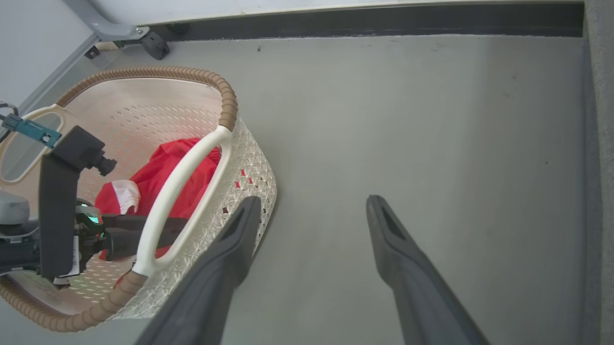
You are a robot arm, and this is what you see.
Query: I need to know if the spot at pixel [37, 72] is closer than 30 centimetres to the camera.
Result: No
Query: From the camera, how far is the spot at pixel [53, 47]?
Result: 69.2 centimetres
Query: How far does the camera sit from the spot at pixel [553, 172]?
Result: 25.8 centimetres
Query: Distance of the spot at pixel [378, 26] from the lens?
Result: 44.6 centimetres
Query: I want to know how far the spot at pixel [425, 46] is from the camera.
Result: 41.2 centimetres
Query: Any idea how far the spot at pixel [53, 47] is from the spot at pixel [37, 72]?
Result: 7.2 centimetres
